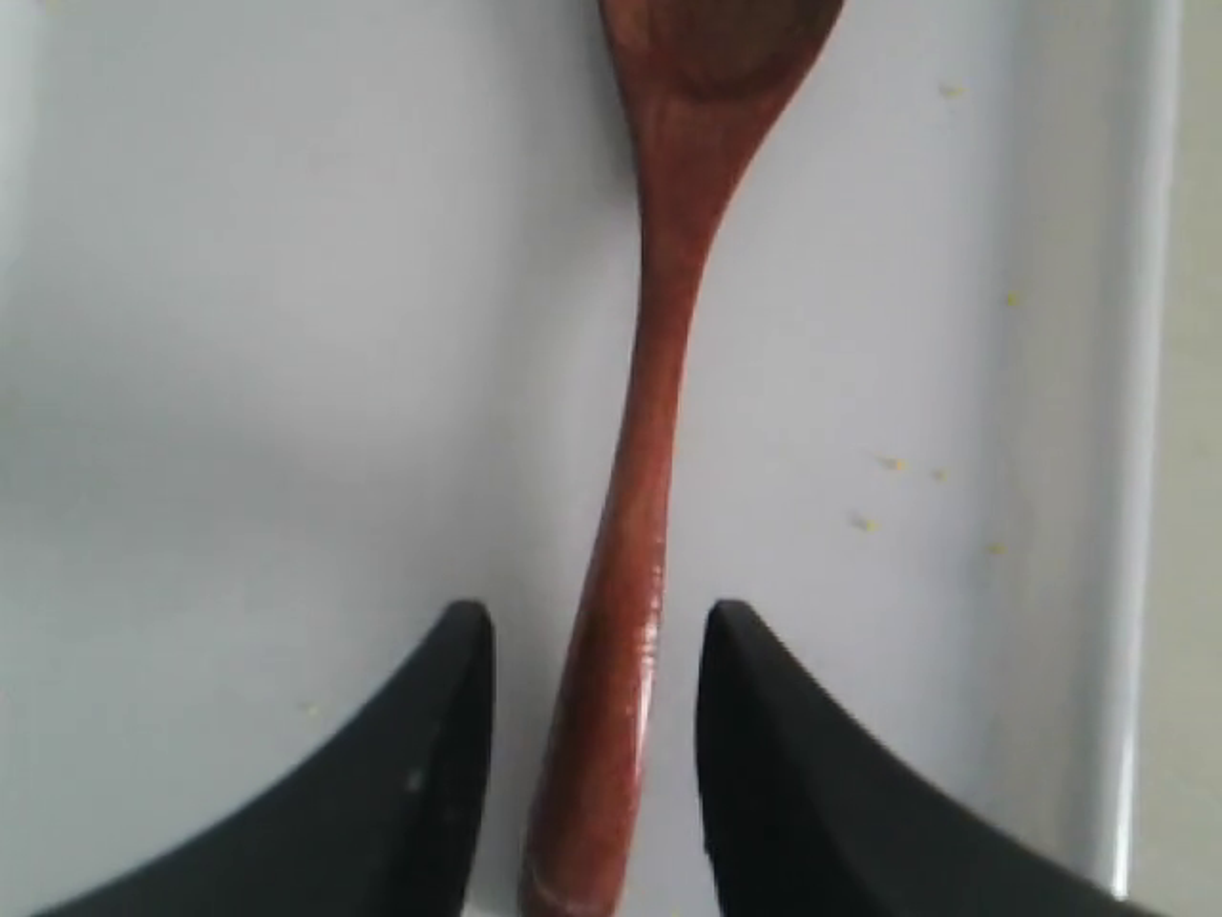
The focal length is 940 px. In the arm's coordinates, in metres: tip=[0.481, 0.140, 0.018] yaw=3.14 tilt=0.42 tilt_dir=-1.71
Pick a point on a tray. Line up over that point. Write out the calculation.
Tray: pixel (287, 287)
Where the gripper would land: (602, 668)
Error right in the image ≈ -0.047 m
Error up in the image ≈ 0.052 m
Image right, in the arm's axes = (cos(yaw), sin(yaw)) = (cos(3.14), sin(3.14)) = (-1.000, 0.002)
Image up, in the arm's axes = (-sin(yaw), cos(yaw)) = (-0.002, -1.000)
Move = error right · image right + error up · image up = -0.047 · (-1.000, 0.002) + 0.052 · (-0.002, -1.000) = (0.047, -0.052) m
Goal = tip + move = (0.481, 0.140) + (0.047, -0.052) = (0.528, 0.088) m
Length of the move = √(0.047² + (-0.052)²) = 0.070 m
Lined up already (within 0.02 m)? 0.070 ≥ 0.02, so no
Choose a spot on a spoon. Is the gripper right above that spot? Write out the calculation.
Spoon: pixel (652, 438)
Where the gripper would land: (602, 668)
Error right in the image ≈ 0.006 m
Error up in the image ≈ 0.029 m
Image right, in the arm's axes = (cos(yaw), sin(yaw)) = (cos(3.14), sin(3.14)) = (-1.000, 0.002)
Image up, in the arm's axes = (-sin(yaw), cos(yaw)) = (-0.002, -1.000)
Move = error right · image right + error up · image up = 0.006 · (-1.000, 0.002) + 0.029 · (-0.002, -1.000) = (-0.006, -0.029) m
Goal = tip + move = (0.481, 0.140) + (-0.006, -0.029) = (0.475, 0.111) m
Length of the move = √((-0.006)² + (-0.029)²) = 0.030 m
Lined up (within 0.02 m)? 0.030 ≥ 0.02, so no
